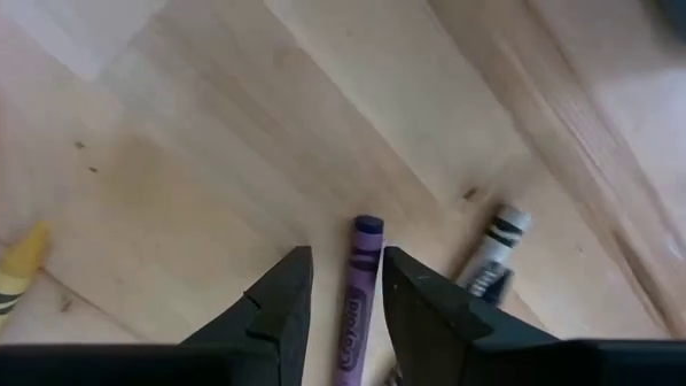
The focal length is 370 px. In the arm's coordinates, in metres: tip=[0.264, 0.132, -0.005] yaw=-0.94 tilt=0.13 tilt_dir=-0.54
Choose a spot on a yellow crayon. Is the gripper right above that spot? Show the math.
Yellow crayon: pixel (1, 282)
Where the gripper would land: (353, 269)
Error right in the picture ≈ -0.089 m
Error up in the picture ≈ 0.005 m (measured in the arm's xy plane; from this camera angle, the point appears below the landing spot)
Picture right, in the arm's axes = (cos(yaw), sin(yaw)) = (cos(-0.94), sin(-0.94)) = (0.590, -0.808)
Picture up, in the arm's axes = (-sin(yaw), cos(yaw)) = (0.808, 0.590)
Move = error right × picture right + error up × picture up = -0.089 × (0.590, -0.808) + 0.005 × (0.808, 0.590) = (-0.048, 0.075) m
New position = tip + move = (0.264, 0.132) + (-0.048, 0.075) = (0.216, 0.207) m
Length of the move = √((-0.048)² + 0.075²) = 0.089 m
Lined up (within 0.02 m)? 0.089 ≥ 0.02, so no
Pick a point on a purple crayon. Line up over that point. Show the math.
Purple crayon: pixel (358, 294)
Where the gripper would land: (353, 269)
Error right in the picture ≈ 0.002 m
Error up in the picture ≈ -0.009 m
Picture right, in the arm's axes = (cos(yaw), sin(yaw)) = (cos(-0.94), sin(-0.94)) = (0.590, -0.808)
Picture up, in the arm's axes = (-sin(yaw), cos(yaw)) = (0.808, 0.590)
Move = error right × picture right + error up × picture up = 0.002 × (0.590, -0.808) + (-0.009) × (0.808, 0.590) = (-0.006, -0.007) m
New position = tip + move = (0.264, 0.132) + (-0.006, -0.007) = (0.258, 0.125) m
Length of the move = √((-0.006)² + (-0.007)²) = 0.009 m
Lined up to begin with (within 0.02 m)? 0.009 < 0.02, so yes
